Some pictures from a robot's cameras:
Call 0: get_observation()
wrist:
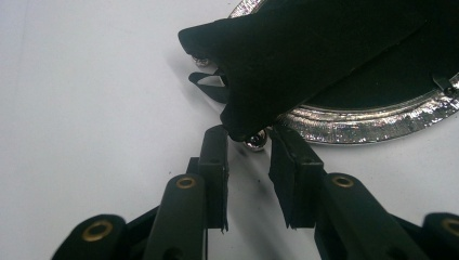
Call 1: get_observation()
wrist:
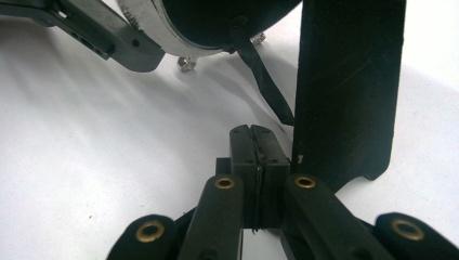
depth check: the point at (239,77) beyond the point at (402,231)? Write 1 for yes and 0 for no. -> 1
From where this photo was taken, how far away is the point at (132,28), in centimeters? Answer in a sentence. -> Seen from the camera, the point at (132,28) lies at a depth of 9.6 cm.
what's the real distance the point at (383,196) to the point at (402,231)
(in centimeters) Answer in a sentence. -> The point at (383,196) and the point at (402,231) are 7.9 cm apart.
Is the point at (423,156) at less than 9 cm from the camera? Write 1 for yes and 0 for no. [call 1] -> 0
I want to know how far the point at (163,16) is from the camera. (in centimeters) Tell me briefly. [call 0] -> The point at (163,16) sits 14.9 cm from the camera.
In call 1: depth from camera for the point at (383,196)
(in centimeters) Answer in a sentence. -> From the lens, the point at (383,196) is about 11.8 cm away.
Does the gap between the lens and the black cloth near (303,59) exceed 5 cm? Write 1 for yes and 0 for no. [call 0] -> 1
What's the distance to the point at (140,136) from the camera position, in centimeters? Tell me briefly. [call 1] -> The scene depth at the point at (140,136) is 12.9 cm.
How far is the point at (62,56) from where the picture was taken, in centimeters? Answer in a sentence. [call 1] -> In camera coordinates, the point at (62,56) has a depth of 15.9 cm.
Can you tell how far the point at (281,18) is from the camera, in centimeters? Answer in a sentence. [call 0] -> From the look of it, the point at (281,18) is 12.1 cm from the camera.
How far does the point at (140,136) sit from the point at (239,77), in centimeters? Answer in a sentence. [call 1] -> The Euclidean distance from the point at (239,77) to the point at (140,136) measures 7.4 cm.
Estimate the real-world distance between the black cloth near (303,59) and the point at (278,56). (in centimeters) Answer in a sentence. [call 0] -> From the black cloth near (303,59) to the point at (278,56) it is 1.2 cm.
